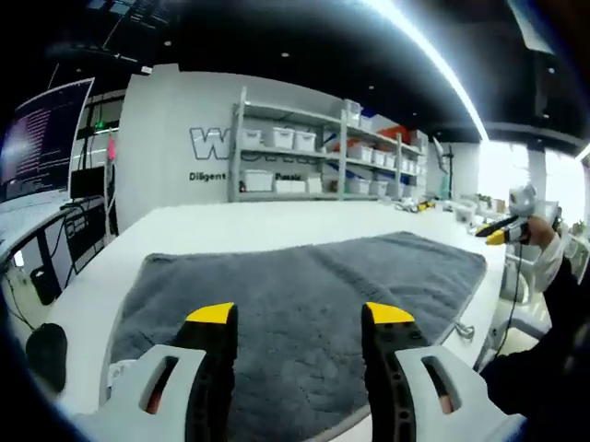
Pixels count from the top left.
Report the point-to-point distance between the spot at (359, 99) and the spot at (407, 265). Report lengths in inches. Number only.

154.8

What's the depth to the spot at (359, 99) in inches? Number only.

126.8

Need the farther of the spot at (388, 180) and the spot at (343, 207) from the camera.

spot at (388, 180)

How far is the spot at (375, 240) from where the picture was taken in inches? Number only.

19.3

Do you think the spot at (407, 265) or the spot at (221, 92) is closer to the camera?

spot at (407, 265)

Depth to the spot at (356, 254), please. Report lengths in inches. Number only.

15.6

